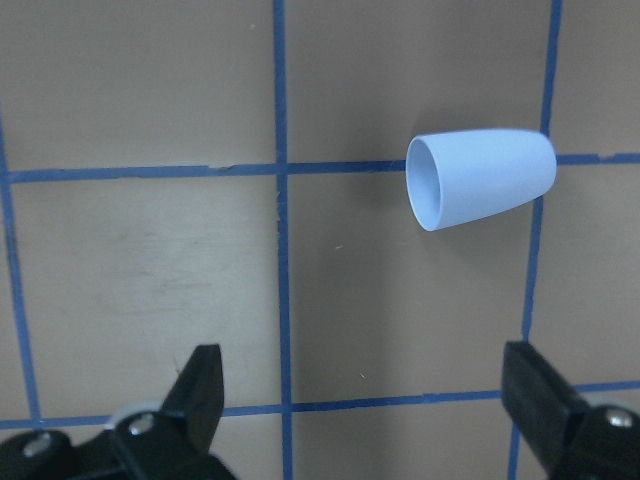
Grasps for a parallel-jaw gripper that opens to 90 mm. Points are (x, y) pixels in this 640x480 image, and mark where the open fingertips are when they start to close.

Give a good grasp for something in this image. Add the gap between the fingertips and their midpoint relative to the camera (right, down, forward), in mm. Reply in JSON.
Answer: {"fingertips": [[479, 117], [486, 226]], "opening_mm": 90, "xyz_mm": [127, -53, 383]}

